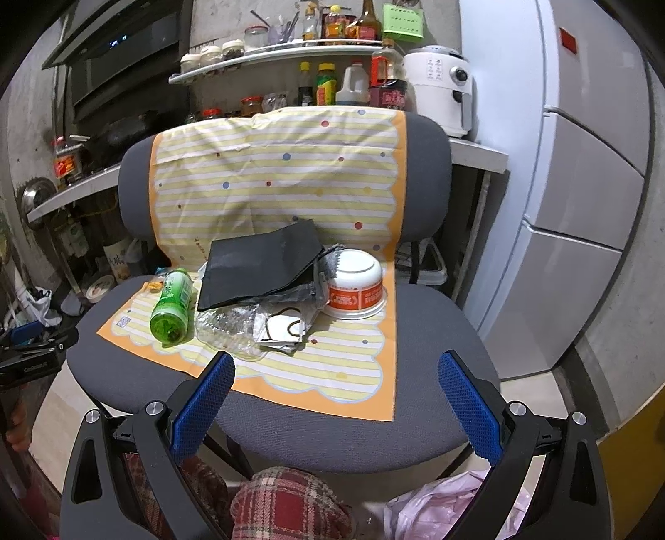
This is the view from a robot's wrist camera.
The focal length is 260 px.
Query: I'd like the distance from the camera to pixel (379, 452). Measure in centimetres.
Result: 25.0
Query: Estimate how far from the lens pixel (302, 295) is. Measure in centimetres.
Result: 39.9
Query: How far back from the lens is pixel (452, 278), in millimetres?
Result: 758
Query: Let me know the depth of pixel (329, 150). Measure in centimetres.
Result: 44.8
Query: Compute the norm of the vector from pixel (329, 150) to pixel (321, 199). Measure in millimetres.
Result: 99
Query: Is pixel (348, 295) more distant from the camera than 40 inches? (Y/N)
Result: N
